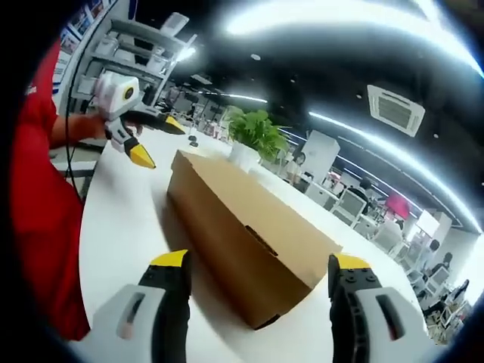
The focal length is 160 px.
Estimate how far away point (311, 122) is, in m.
4.596
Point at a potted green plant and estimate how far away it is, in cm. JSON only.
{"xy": [258, 139], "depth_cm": 75.7}
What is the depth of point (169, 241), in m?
0.189
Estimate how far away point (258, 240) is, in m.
0.137
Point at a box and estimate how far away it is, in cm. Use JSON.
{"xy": [266, 256], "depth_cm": 12.7}
